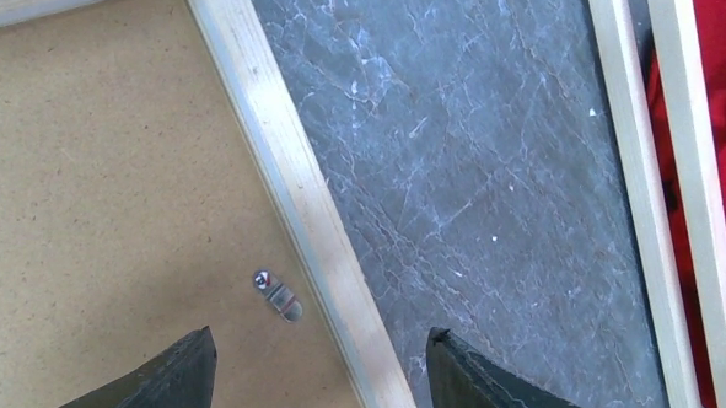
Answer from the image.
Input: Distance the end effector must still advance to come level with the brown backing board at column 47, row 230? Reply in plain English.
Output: Around 2.2 cm forward.
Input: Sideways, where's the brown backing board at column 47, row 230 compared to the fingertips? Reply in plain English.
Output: Best guess: 7.5 cm to the left.
